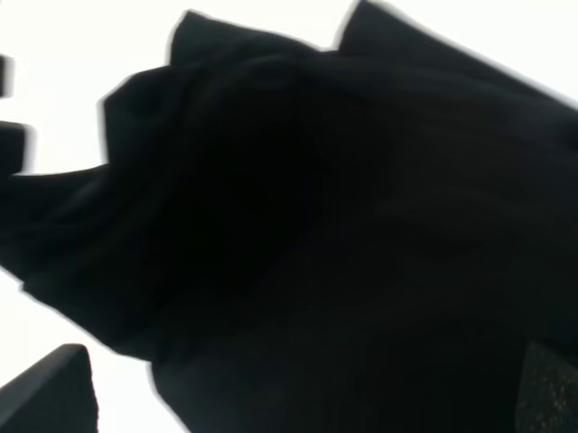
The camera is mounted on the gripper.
Seen from the camera, the spot at (148, 37) lies at a depth of 34.0 centimeters.
In the real scene, the spot at (148, 37) and the spot at (318, 25) are separated by 14.2 centimeters, point to point.
Measured in 3D, the distance from the spot at (576, 73) to the spot at (473, 31) is 4.0 centimeters.
The range from the camera to the spot at (537, 44) is 17.9 centimeters.
The nearer to the camera, of the spot at (576, 73) and the spot at (464, 48), is the spot at (576, 73).
In the comparison between the spot at (318, 25) and the spot at (473, 31), the closer to the camera is the spot at (473, 31).
